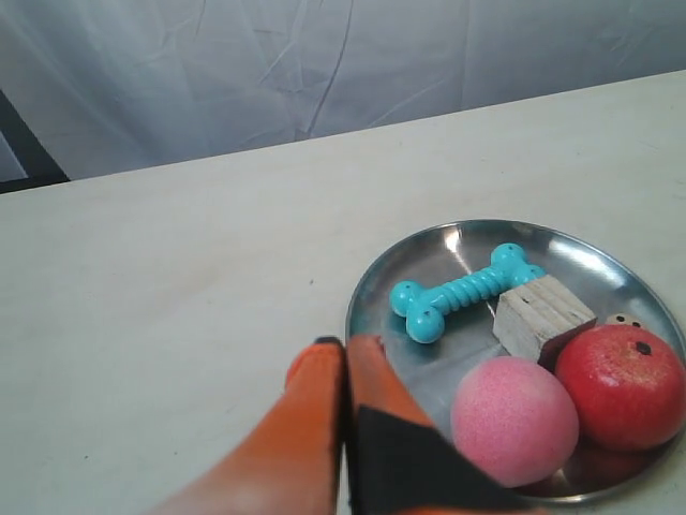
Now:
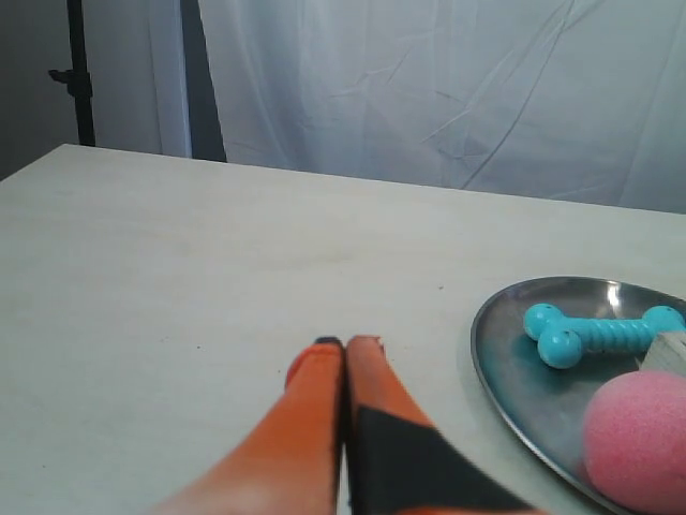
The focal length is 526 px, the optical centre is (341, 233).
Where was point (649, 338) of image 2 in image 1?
[497, 285]
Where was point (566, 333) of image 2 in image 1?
[427, 313]
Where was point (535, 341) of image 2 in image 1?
[403, 318]
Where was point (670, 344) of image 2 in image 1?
[512, 305]
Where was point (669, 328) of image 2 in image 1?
[513, 272]
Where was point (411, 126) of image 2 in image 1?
[240, 72]
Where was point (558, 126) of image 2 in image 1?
[387, 33]
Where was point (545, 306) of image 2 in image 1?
[405, 285]
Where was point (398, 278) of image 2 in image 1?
[267, 286]
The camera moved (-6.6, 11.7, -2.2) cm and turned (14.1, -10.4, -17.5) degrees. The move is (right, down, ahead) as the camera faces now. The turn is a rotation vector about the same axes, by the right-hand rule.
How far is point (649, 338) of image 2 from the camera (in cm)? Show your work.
Match in image 1: (497, 285)
Lens distortion: small
Corrected for the turn = (497, 285) rotated by (-14.1, 10.4, 17.5) degrees = (574, 498)
Shift in y = 498 − 338 = 160 px
Pixels from centre = 498 − 233 = 265 px
Depth = (focal length × move down − pixels from centre × move ahead) ÷ shift = (526 × 11.7 − 265 × (-2.2)) ÷ 160 = (6154.2 − (-583)) ÷ 160 = 6737.2 ÷ 160 = 42.1 cm
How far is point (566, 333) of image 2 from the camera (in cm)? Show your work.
Match in image 1: (427, 313)
Lens distortion: small
Corrected for the turn = (427, 313) rotated by (-14.1, 10.4, 17.5) degrees = (486, 501)
Shift in y = 501 − 333 = 168 px
Pixels from centre = 501 − 233 = 268 px
Depth = (focal length × move down − pixels from centre × move ahead) ÷ shift = (526 × 11.7 − 268 × (-2.2)) ÷ 168 = (6154.2 − (-589.6)) ÷ 168 = 6743.8 ÷ 168 = 40.1 cm
